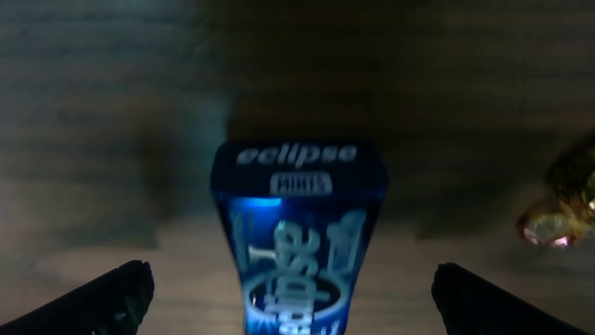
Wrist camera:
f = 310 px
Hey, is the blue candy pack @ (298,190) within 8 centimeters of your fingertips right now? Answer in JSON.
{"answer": true}

